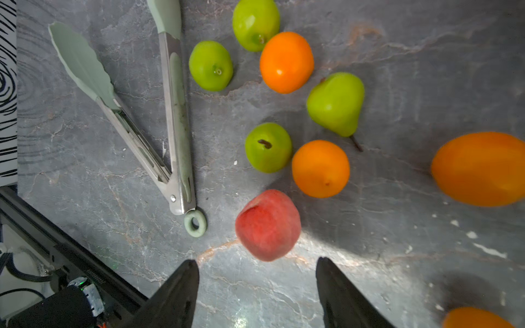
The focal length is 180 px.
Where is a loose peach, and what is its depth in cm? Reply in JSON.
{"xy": [268, 224], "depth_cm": 10.6}
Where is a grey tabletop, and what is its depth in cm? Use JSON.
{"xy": [398, 270], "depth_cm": 11.6}
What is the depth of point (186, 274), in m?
0.082
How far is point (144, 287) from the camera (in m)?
0.212
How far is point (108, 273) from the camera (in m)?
0.235
